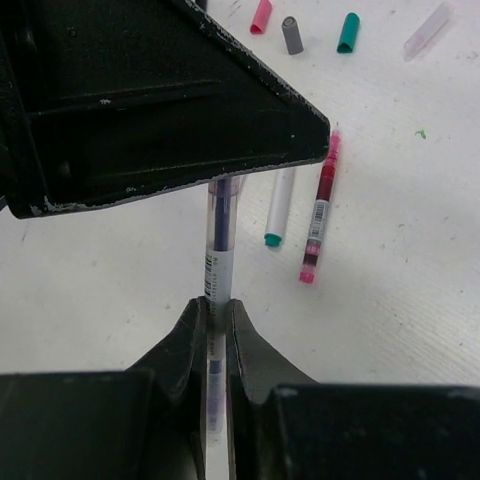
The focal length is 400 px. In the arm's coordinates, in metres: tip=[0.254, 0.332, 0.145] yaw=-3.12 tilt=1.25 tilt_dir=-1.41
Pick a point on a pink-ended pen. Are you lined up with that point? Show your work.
Pink-ended pen: pixel (325, 185)
Spot straight below the gripper: (290, 334)
Gap right in the picture ≈ 0.032 m
Gap up in the picture ≈ 0.101 m
Picture right, in the arm's axes = (cos(yaw), sin(yaw)) = (cos(-3.12), sin(-3.12)) = (-1.000, -0.022)
Picture up, in the arm's axes = (-sin(yaw), cos(yaw)) = (0.022, -1.000)
Move = gap right · picture right + gap up · picture up = 0.032 · (-1.000, -0.022) + 0.101 · (0.022, -1.000) = (-0.030, -0.102) m
New position = tip + move = (0.254, 0.332) + (-0.030, -0.102) = (0.224, 0.230) m
Length of the move = √((-0.030)² + (-0.102)²) = 0.106 m
Lined up (within 0.02 m)? 0.106 ≥ 0.02, so no
